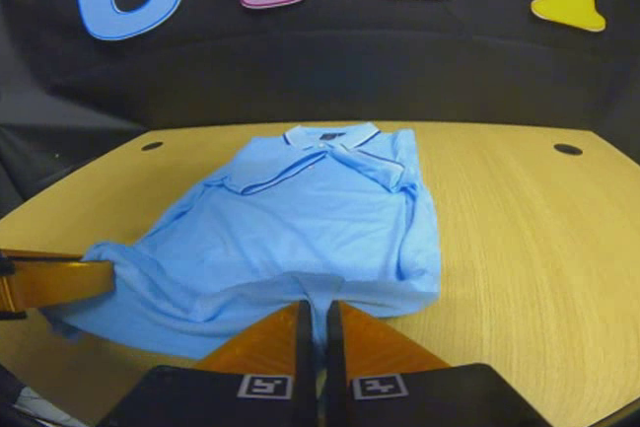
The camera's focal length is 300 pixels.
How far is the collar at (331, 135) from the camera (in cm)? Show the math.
Real size ≈ 16.9 cm
Edge pixels: (283, 138), (375, 134)
Size in the image = √((375 − 283)² + (138 − 134)²) = 92 px
Distance = focal length × real size ÷ size in the image = 300 × 16.9 ÷ 92 = 55.1 cm
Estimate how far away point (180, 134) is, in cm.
70.2
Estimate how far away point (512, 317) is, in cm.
17.7
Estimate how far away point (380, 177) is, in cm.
38.7
